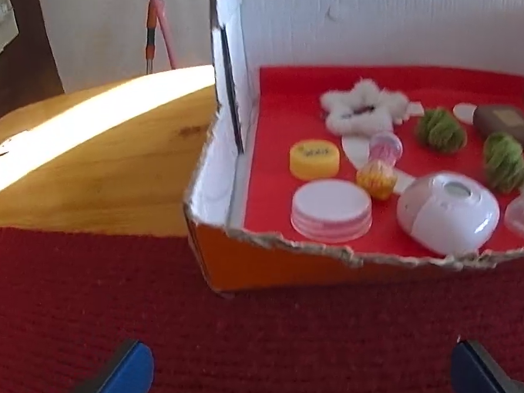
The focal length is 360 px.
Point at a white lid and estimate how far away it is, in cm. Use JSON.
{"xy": [331, 208], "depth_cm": 17.1}
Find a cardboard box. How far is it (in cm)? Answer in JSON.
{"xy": [276, 269], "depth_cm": 13.5}
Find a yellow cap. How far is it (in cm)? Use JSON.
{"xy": [315, 158], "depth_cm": 20.4}
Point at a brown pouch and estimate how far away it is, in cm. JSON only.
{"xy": [506, 123], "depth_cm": 22.9}
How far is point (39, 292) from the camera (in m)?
0.161
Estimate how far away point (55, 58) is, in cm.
110.7
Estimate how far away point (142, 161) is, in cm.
24.8
